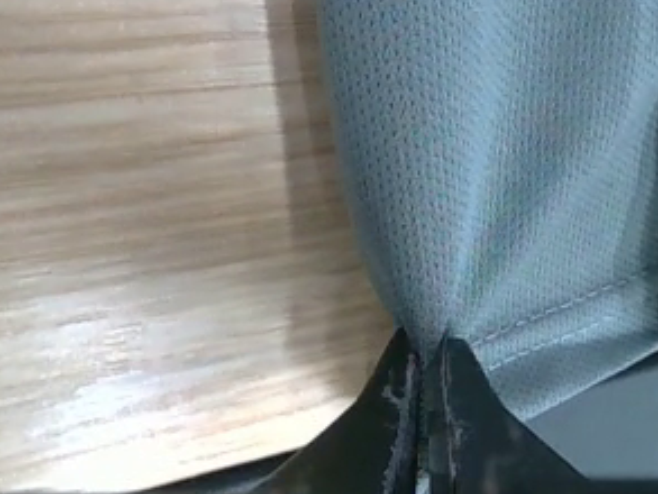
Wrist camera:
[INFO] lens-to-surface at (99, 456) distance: 14.6 cm
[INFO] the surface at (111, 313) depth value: 13.1 cm
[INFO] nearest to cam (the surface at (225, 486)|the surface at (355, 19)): the surface at (355, 19)
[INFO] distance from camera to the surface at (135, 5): 10.8 cm
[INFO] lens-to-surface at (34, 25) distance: 10.6 cm
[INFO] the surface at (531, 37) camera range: 13.0 cm
